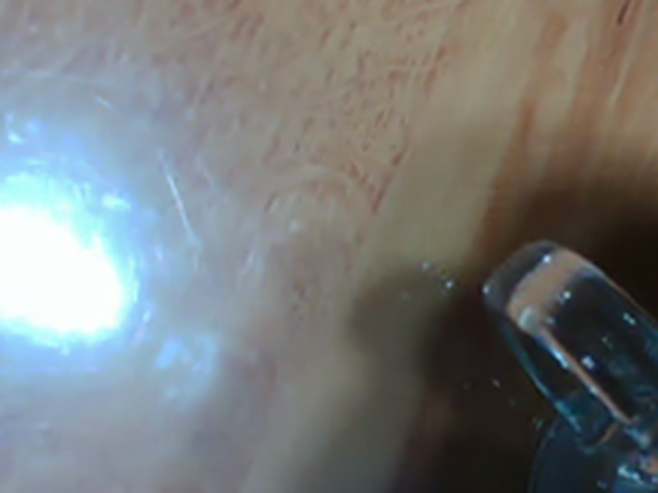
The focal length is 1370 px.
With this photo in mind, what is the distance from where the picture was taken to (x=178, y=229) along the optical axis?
13.28 inches

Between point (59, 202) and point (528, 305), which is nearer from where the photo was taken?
point (528, 305)

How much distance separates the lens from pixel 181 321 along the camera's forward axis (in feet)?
1.105

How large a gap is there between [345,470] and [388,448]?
12mm

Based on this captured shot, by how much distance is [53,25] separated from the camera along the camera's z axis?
33.6cm

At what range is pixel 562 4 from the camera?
34.9cm

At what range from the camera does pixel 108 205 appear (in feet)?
1.102

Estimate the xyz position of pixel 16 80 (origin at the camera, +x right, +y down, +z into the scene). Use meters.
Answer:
(-0.074, -0.040, 0.335)

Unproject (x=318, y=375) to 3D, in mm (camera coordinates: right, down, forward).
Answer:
(-3, 32, 340)

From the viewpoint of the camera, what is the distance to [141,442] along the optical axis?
335mm

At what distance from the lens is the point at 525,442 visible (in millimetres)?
345

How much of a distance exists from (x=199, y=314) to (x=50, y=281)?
1.43 inches

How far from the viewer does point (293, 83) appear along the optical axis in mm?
341

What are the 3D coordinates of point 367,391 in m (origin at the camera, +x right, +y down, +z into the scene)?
(0.009, 0.036, 0.341)

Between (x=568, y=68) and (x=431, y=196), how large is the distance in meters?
0.048

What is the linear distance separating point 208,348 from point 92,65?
74 millimetres

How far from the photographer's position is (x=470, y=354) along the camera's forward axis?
34.4 cm

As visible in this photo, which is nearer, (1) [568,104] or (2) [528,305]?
(2) [528,305]

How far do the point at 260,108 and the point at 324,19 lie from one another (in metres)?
0.027

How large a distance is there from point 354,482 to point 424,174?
7.9cm

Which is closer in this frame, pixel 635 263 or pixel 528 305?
pixel 528 305
